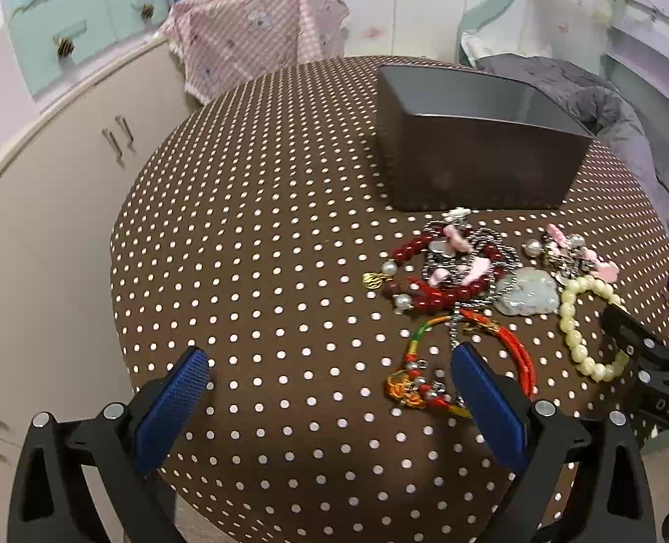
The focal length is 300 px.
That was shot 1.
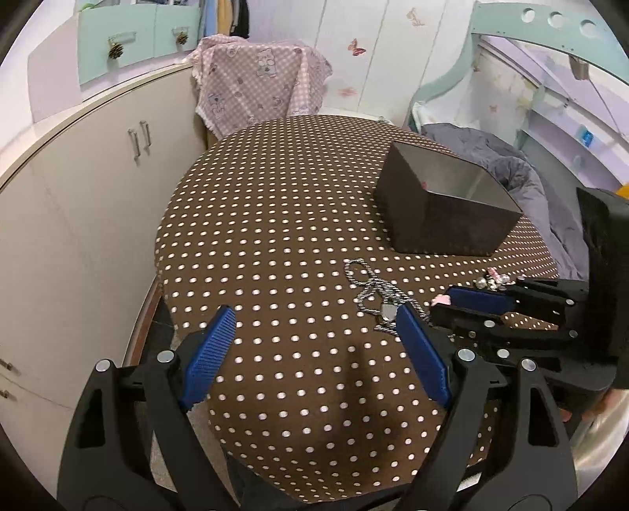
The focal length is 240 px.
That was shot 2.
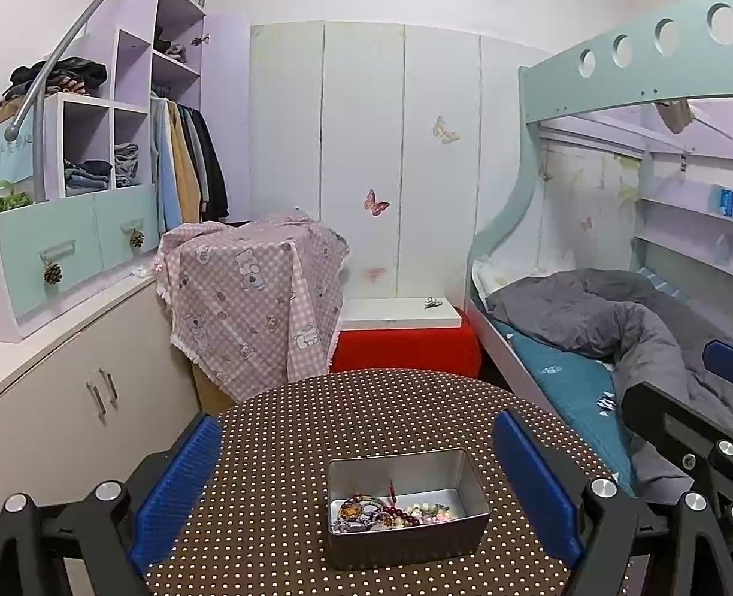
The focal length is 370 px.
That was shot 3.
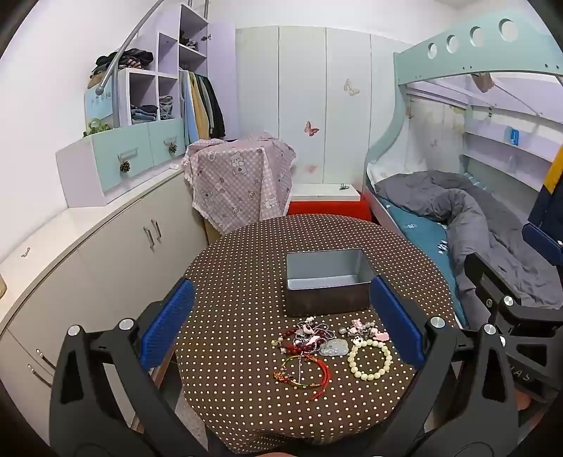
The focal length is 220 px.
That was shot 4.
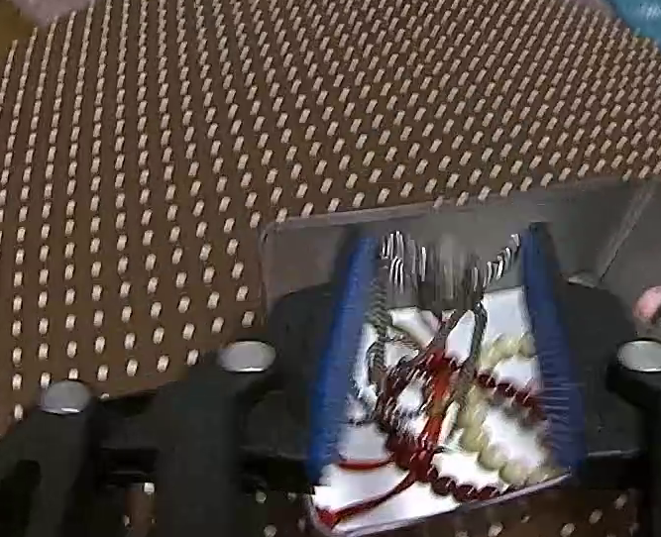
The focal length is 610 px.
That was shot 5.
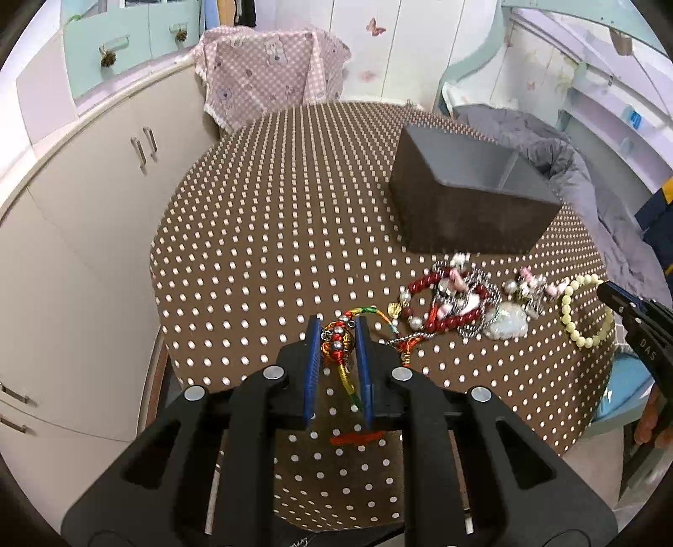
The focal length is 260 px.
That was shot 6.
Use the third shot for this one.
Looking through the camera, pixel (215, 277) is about 111.7 centimeters away.
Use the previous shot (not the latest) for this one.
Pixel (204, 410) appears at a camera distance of 7.8 centimeters.
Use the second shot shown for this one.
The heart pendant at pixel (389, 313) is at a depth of 16.4 centimeters.
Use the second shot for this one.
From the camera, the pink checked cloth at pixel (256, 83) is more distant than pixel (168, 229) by 65.0 centimeters.
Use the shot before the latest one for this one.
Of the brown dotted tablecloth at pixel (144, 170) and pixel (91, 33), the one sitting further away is pixel (91, 33).
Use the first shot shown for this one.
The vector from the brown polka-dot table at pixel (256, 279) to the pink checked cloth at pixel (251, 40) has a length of 99.8 centimeters.
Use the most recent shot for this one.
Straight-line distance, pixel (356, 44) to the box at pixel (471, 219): 164.3 centimeters.
